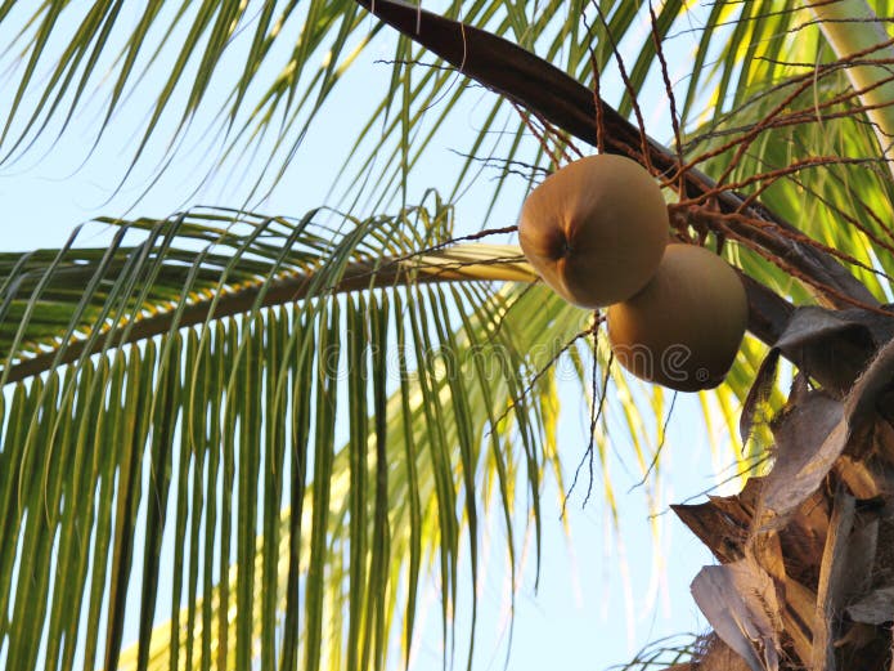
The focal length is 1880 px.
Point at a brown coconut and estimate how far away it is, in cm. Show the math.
Location: (596, 229)
Edges: (553, 289), (639, 165)
Apparent size = sqrt((639 - 553)^2 + (289 - 165)^2) = 151 px
Physical size: about 19.9 cm
Distance from the camera = focal length * physical size / apparent size = 1880 * 19.9 / 151 = 247.8 cm
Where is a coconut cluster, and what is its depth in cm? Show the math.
Location: (634, 271)
Edges: (547, 178), (727, 371)
Apparent size = sqrt((727 - 547)^2 + (371 - 178)^2) = 264 px
Physical size: about 35.5 cm
Distance from the camera = focal length * physical size / apparent size = 1880 * 35.5 / 264 = 252.8 cm
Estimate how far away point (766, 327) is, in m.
2.679
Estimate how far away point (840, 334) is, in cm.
260.8
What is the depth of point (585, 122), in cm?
268.2
